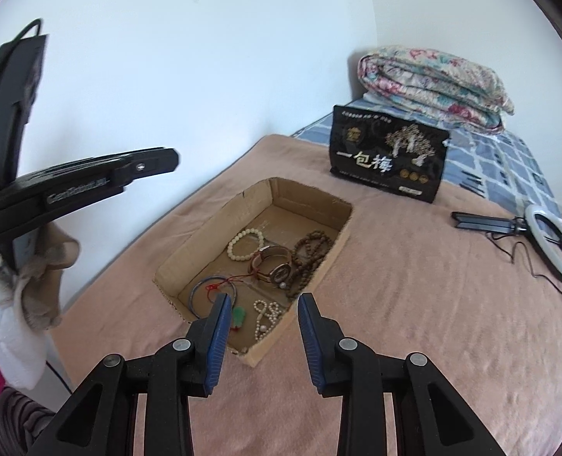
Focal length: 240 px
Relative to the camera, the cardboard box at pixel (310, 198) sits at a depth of 38.1 cm.
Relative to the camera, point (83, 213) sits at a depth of 32.6 cm.
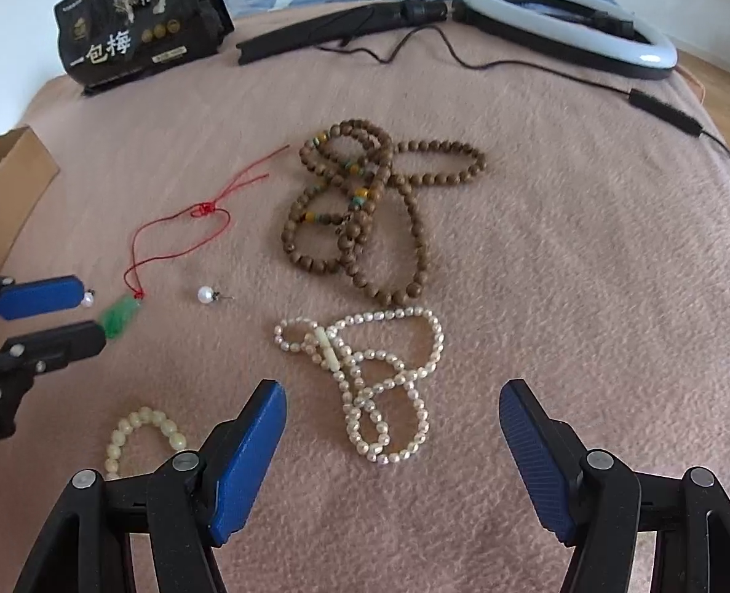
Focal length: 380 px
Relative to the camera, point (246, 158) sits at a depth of 22.4 cm.
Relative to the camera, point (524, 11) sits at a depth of 24.2 cm.
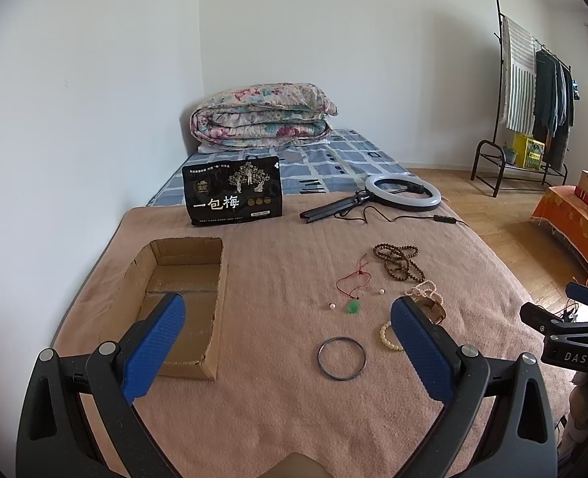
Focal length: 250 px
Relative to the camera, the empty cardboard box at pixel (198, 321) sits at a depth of 36.3 cm.
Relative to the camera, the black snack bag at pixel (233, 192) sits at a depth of 57.5 cm.
